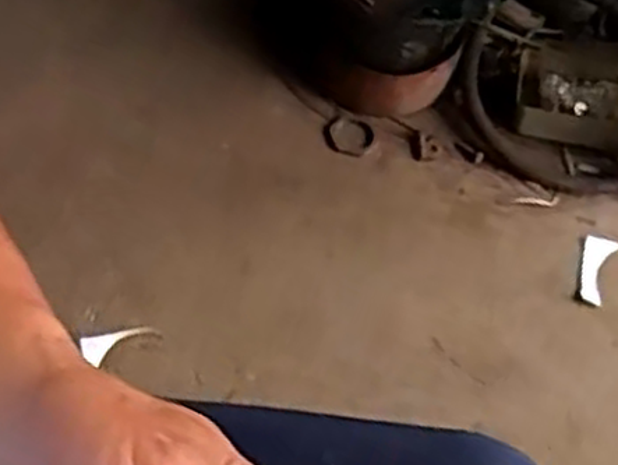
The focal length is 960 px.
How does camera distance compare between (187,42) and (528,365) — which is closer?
(528,365)

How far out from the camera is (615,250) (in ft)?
3.625

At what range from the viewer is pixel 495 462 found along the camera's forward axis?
48.5 cm

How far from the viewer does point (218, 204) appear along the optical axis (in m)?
1.083

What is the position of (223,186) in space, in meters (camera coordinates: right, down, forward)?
(-0.098, -0.053, 1.095)

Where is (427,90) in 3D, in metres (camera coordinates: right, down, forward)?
(0.143, -0.172, 1.153)

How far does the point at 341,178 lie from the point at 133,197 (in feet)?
0.797

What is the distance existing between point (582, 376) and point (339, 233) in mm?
294

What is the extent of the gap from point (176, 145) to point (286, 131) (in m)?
0.133

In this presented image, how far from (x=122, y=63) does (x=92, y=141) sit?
13.2 cm

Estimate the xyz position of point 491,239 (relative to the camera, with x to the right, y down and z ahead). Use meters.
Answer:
(0.207, 0.007, 1.097)

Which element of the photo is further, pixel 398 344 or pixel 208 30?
pixel 208 30

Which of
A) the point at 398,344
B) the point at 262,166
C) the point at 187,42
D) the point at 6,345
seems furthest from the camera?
the point at 187,42

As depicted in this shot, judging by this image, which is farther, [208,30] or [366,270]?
[208,30]

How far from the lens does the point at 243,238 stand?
105.8cm

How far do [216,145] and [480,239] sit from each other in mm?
324

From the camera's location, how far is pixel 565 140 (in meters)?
1.181

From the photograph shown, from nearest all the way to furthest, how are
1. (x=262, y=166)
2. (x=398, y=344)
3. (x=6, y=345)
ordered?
(x=6, y=345) < (x=398, y=344) < (x=262, y=166)

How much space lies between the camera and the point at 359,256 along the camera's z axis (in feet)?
3.468

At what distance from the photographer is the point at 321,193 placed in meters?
1.105

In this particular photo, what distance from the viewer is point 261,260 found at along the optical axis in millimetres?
1046

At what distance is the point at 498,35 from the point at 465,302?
0.385 metres

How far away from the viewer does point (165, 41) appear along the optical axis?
49.43 inches
